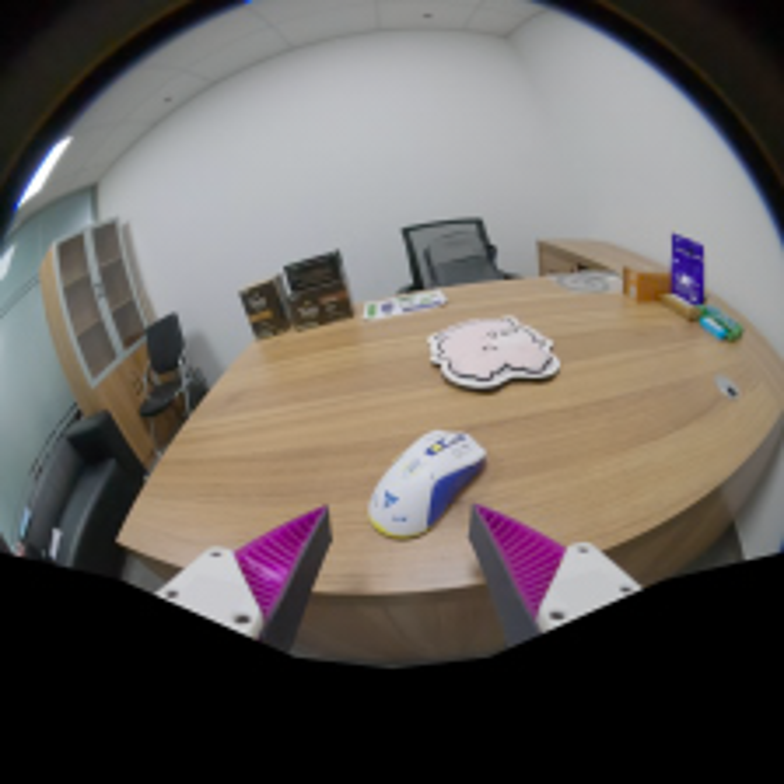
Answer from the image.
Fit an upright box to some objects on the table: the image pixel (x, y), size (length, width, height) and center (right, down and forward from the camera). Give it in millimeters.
1. white computer mouse: [435, 467], [111, 54, 34], [31, 81, 258] mm

